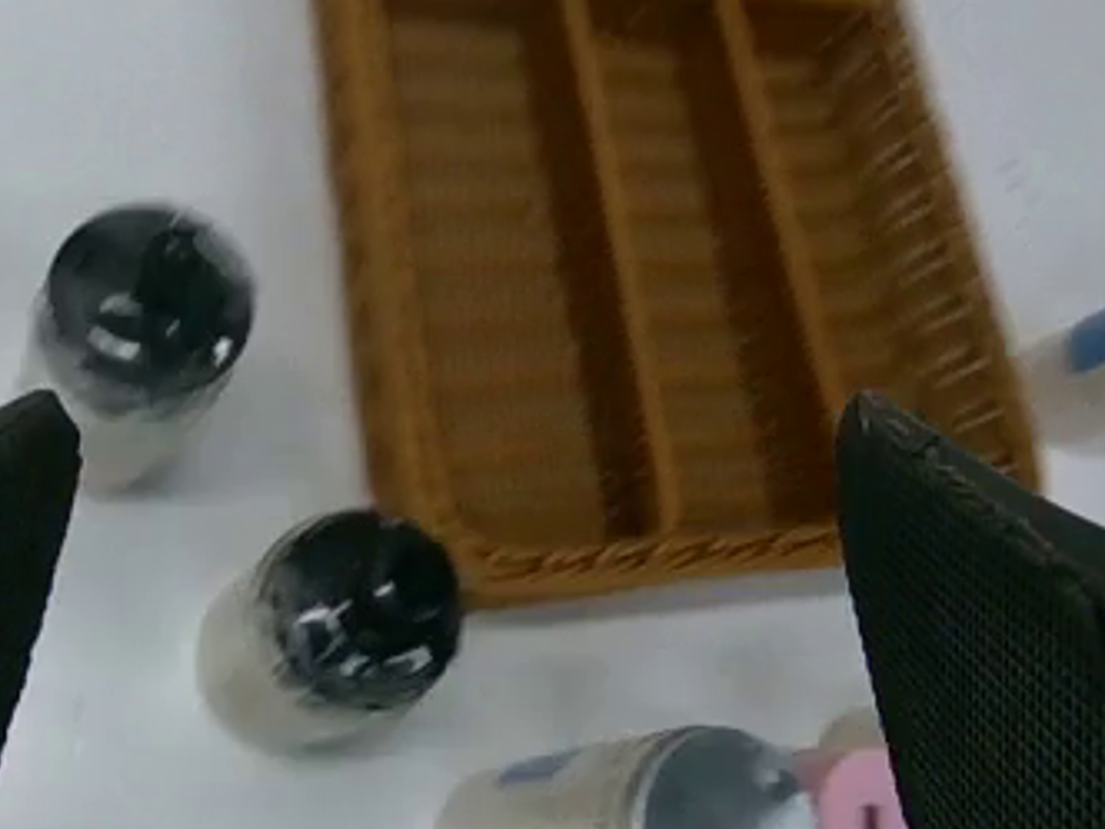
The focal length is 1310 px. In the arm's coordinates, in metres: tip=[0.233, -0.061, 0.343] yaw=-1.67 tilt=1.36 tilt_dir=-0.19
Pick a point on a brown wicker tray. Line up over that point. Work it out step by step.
Brown wicker tray: at (577, 141)
Spot straight below the gripper: (74, 727)
Error right in the image: about 0.164 m
Error up in the image: about 0.240 m
Image right, in the arm's axes = (cos(yaw), sin(yaw)) = (cos(-1.67), sin(-1.67)) = (-0.099, -0.995)
Image up, in the arm's axes = (-sin(yaw), cos(yaw)) = (0.995, -0.099)
Move = error right * image right + error up * image up = 0.164 * (-0.099, -0.995) + 0.240 * (0.995, -0.099) = (0.223, -0.187) m
New position = tip + move = (0.233, -0.061) + (0.223, -0.187) = (0.456, -0.248) m
Distance to move = sqrt(0.223^2 + (-0.187)^2) = 0.291 m
Lined up before moving (within 0.02 m)? 0.291 >= 0.02, so no
